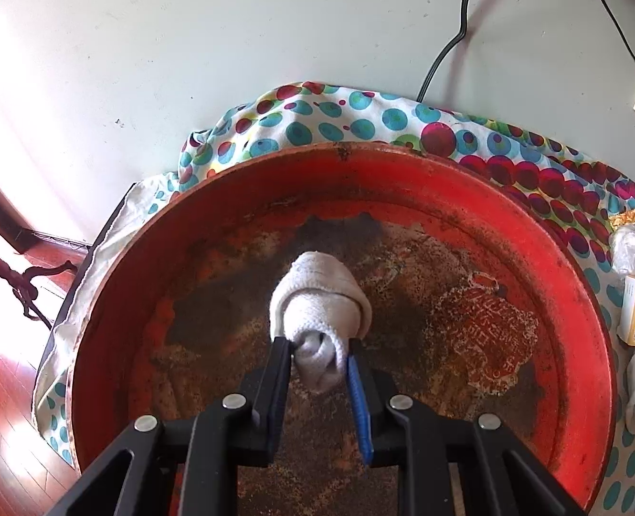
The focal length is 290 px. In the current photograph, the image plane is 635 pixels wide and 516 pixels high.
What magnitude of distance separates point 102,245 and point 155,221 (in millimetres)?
348

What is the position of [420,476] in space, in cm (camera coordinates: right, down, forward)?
(2.1, 4.4, 4.4)

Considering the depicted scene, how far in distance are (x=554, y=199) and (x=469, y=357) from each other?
0.665ft

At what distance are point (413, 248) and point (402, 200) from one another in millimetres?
42

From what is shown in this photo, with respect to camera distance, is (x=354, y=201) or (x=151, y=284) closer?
(x=151, y=284)

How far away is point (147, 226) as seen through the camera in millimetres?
172

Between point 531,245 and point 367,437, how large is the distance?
0.18 metres

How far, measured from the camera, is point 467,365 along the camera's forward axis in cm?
14.8

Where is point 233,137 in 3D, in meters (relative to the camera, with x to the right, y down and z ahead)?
(-0.086, -0.124, 0.276)

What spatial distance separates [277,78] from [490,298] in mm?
309

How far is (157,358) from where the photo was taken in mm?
160

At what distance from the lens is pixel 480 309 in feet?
0.55

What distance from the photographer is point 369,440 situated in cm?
6.2

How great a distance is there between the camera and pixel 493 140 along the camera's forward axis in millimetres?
226

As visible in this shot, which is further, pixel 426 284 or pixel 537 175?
pixel 537 175

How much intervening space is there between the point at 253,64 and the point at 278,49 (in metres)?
0.04

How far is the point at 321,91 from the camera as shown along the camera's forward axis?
0.28 meters

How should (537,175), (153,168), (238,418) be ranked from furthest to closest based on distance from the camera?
(153,168) → (537,175) → (238,418)

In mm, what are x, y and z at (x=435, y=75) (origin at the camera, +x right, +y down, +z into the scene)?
(123, -192, 245)

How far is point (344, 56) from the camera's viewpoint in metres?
0.25

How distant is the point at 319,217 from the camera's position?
0.21 m

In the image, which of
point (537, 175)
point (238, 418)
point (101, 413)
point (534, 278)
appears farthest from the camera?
point (537, 175)

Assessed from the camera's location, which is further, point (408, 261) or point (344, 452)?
point (408, 261)
